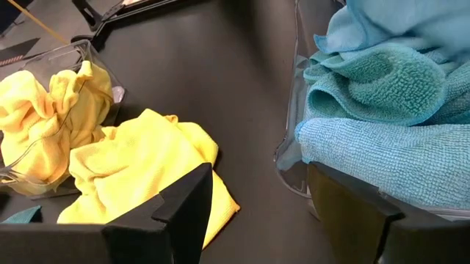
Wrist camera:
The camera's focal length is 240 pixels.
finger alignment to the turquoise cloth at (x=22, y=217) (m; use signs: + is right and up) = (-0.33, -0.18)
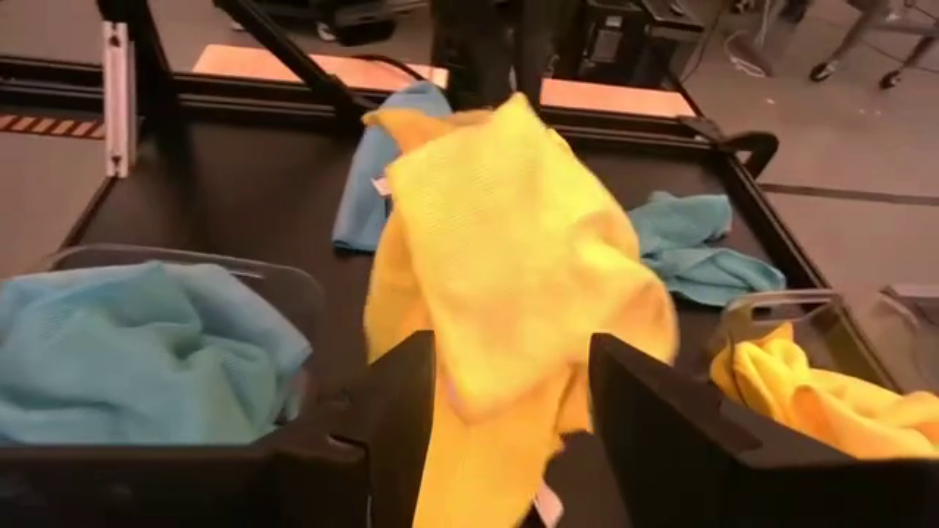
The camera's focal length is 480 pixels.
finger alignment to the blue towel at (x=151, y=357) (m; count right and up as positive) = (-0.16, -0.06)
